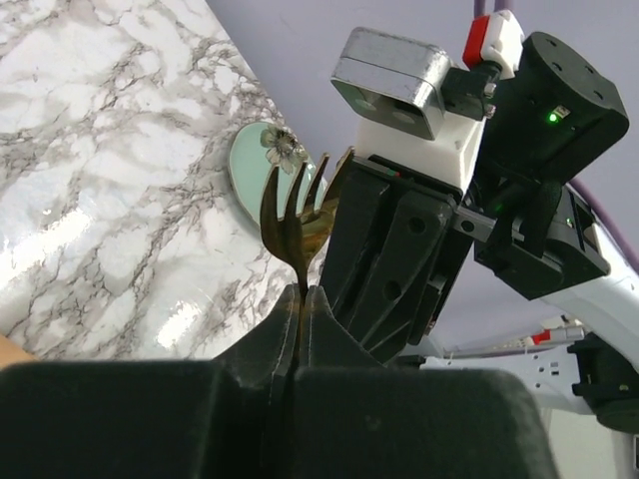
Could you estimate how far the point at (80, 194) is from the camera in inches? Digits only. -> 15.8
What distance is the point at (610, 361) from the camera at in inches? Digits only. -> 15.5
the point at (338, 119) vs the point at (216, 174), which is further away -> point at (338, 119)
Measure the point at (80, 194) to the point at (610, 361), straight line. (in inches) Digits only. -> 22.5
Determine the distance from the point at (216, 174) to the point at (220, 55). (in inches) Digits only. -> 8.2
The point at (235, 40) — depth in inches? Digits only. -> 26.0
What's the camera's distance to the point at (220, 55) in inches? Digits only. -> 24.0
